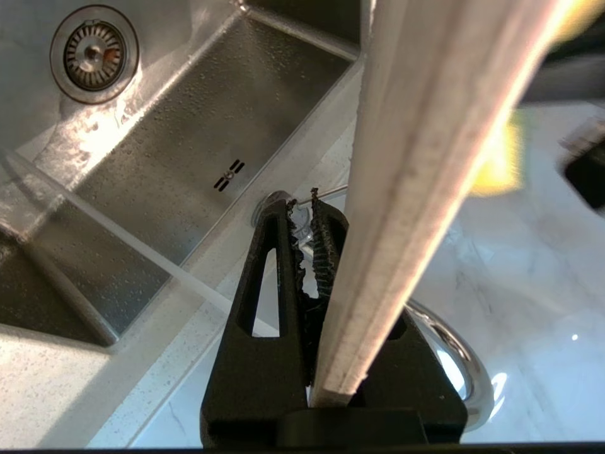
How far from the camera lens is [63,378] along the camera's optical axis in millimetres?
379

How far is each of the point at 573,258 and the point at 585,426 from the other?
19.9 centimetres

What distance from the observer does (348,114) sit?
60.6cm

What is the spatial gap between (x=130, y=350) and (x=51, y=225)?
20.5 centimetres

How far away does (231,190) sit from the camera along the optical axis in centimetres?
51.8

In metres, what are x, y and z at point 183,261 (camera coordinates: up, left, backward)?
(-0.042, 0.146, -0.485)

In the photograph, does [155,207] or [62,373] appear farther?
[155,207]

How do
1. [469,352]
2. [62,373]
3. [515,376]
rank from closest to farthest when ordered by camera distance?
[62,373], [469,352], [515,376]

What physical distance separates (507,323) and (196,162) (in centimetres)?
44.3

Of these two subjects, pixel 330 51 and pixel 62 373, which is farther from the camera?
pixel 330 51

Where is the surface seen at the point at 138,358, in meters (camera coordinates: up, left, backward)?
(-0.161, 0.202, -0.482)

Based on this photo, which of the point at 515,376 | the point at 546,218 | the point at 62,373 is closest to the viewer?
the point at 62,373

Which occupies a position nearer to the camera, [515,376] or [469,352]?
[469,352]

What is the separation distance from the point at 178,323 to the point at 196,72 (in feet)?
1.18

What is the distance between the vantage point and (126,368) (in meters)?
0.47

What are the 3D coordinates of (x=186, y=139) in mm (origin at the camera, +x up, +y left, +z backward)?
(121, 159, -545)

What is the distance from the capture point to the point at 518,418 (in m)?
0.48

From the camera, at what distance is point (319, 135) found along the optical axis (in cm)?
57.1

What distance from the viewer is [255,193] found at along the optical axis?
1.699 feet

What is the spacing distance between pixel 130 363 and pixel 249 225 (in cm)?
22.4

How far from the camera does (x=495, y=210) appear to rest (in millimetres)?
584

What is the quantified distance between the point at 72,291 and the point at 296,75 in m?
0.41

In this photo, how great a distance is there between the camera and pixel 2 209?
1.507 ft
